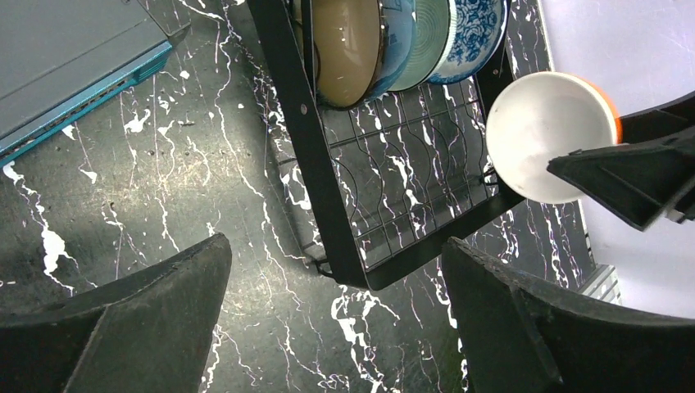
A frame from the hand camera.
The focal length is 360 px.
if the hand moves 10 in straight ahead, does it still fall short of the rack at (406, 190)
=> no
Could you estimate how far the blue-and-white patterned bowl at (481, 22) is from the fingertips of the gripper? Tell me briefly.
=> That's about 12.1 in.
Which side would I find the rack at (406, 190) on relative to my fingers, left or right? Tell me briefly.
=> Right for the rack at (406, 190).
